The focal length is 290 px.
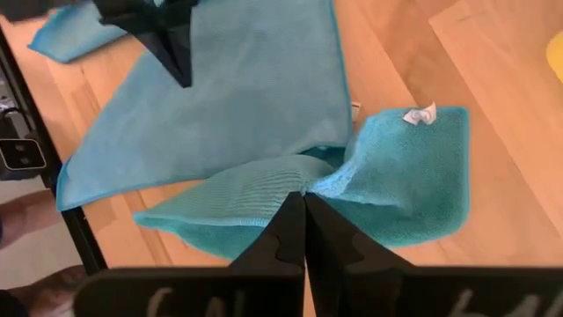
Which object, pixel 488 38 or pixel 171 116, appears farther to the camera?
pixel 171 116

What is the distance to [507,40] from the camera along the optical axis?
0.261 m

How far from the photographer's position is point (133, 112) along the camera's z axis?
356 millimetres

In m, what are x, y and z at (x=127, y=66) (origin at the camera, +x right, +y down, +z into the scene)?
(-0.194, -0.118, 0.358)

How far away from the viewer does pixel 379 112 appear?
28.6 cm

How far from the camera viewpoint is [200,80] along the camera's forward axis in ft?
1.097

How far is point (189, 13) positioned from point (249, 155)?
15.2 centimetres

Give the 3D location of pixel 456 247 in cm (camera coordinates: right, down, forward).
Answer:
(17.1, 8.6, 27.3)

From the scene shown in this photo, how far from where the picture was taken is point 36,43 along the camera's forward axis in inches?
15.00

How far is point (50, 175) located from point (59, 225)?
0.069 m

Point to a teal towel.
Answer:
(388,176)

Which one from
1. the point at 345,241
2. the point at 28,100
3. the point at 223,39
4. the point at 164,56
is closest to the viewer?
the point at 345,241

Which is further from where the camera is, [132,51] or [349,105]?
[132,51]

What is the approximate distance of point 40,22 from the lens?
388mm

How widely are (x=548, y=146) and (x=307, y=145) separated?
0.721 feet

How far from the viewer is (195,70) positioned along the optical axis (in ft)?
1.100

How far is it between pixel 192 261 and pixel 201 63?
235 millimetres

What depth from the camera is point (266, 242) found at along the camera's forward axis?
6.5cm
